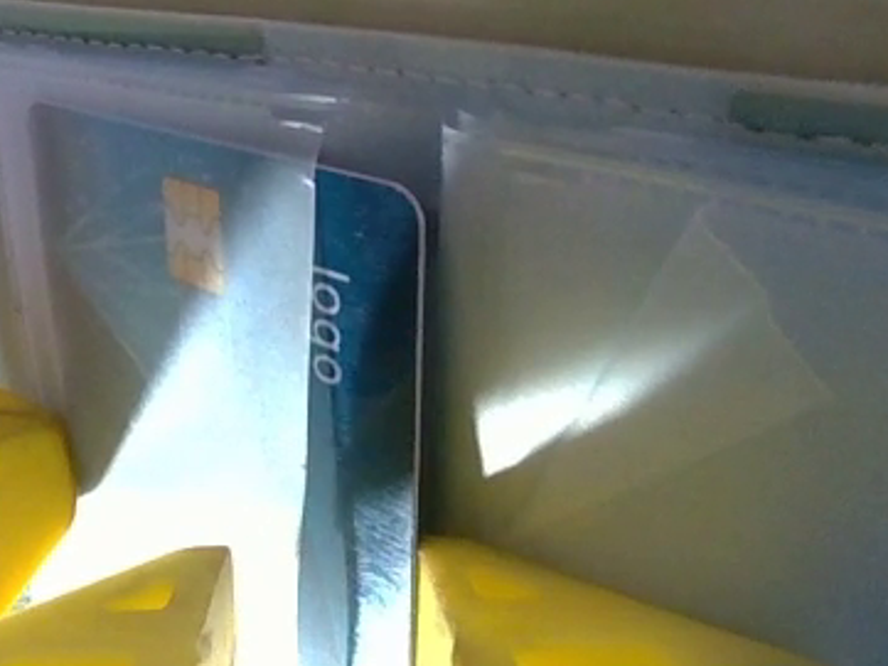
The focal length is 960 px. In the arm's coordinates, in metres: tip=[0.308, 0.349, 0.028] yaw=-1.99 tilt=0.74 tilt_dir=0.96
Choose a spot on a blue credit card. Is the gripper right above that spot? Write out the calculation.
Blue credit card: pixel (360, 313)
Going straight down, the gripper lands at: (338, 575)
Gap right in the picture ≈ 0.003 m
Gap up in the picture ≈ 0.030 m
Picture right, in the arm's axes = (cos(yaw), sin(yaw)) = (cos(-1.99), sin(-1.99)) = (-0.407, -0.913)
Picture up, in the arm's axes = (-sin(yaw), cos(yaw)) = (0.913, -0.407)
Move = gap right · picture right + gap up · picture up = 0.003 · (-0.407, -0.913) + 0.030 · (0.913, -0.407) = (0.026, -0.015) m
New position = tip + move = (0.308, 0.349) + (0.026, -0.015) = (0.334, 0.334) m
Length of the move = √(0.026² + (-0.015)²) = 0.030 m
Lined up (within 0.02 m)? 0.030 ≥ 0.02, so no
